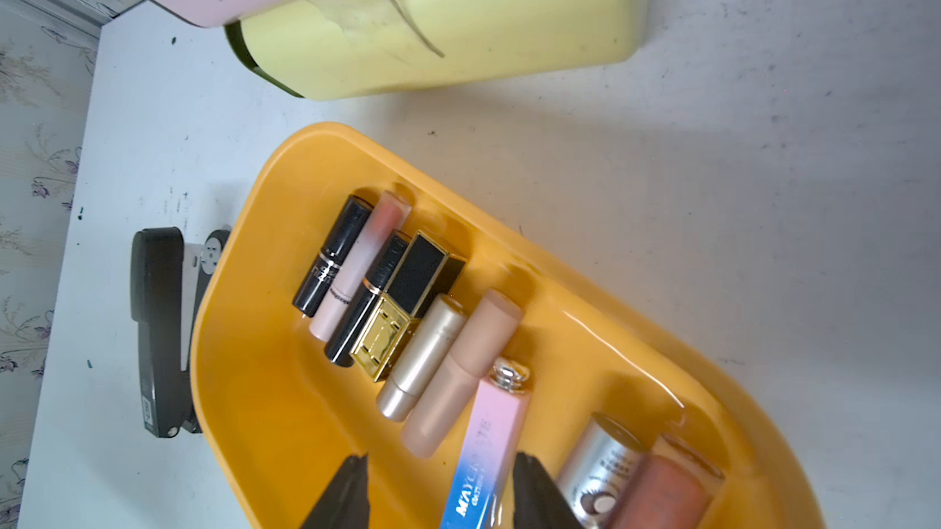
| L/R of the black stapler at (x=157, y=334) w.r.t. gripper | left |
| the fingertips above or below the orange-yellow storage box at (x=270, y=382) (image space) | below |
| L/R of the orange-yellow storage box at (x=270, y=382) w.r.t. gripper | left |
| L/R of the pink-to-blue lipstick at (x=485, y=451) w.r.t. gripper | right |
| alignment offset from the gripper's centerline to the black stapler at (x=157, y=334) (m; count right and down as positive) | [-0.20, 0.08] |
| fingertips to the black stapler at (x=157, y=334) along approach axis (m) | 0.16 |
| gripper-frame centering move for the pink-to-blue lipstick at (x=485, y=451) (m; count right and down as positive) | [0.02, 0.06] |
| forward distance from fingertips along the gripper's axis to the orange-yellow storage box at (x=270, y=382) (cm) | 12 |
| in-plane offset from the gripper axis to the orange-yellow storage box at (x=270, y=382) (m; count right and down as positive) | [-0.10, 0.08] |
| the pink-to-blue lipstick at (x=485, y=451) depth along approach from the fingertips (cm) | 5 |
